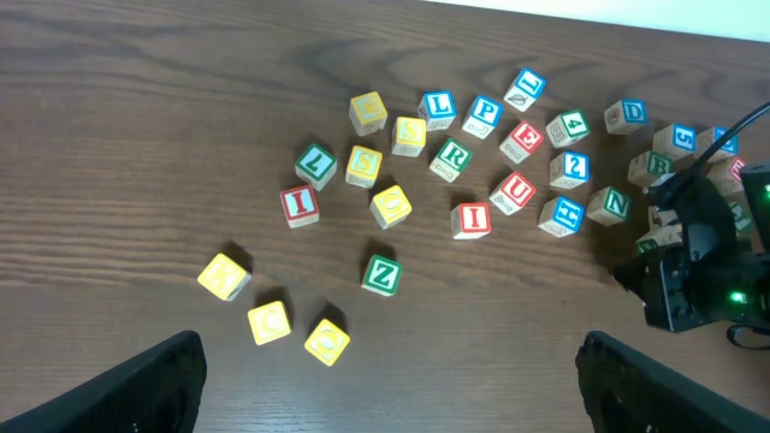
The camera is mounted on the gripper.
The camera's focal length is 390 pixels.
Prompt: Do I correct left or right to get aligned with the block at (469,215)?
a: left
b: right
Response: b

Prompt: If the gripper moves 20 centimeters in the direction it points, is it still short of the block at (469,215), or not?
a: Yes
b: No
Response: a

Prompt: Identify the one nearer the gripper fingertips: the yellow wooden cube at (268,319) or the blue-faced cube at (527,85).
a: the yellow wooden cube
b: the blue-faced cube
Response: a

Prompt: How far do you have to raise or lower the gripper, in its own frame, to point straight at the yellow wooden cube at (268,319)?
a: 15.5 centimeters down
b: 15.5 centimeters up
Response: a

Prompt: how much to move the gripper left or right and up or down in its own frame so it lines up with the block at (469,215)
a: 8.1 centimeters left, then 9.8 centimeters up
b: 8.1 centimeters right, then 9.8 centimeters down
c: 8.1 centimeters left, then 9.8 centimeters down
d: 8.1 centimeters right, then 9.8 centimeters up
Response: b

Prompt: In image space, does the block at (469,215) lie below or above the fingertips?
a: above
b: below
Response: a

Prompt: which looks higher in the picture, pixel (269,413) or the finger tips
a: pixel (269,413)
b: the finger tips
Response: b

